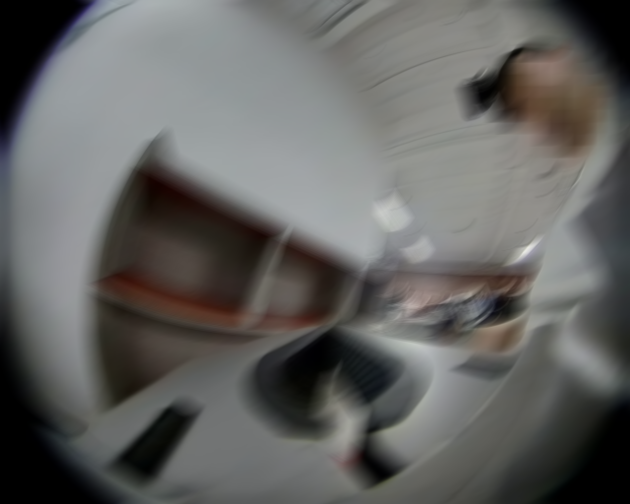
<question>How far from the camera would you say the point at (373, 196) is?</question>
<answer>Its depth is about 850 mm.</answer>
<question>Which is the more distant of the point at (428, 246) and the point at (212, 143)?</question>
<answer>That's the point at (428, 246).</answer>
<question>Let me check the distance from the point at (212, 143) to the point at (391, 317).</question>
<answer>About 2874 mm.</answer>
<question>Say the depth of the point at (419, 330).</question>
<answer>Somewhere near 228 mm.</answer>
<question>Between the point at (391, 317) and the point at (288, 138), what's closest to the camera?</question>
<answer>I'd say the point at (288, 138).</answer>
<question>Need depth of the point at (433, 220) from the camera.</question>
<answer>The point at (433, 220) sits about 2511 mm away.</answer>
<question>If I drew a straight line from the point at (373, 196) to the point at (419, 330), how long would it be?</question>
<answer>approx 797 mm</answer>
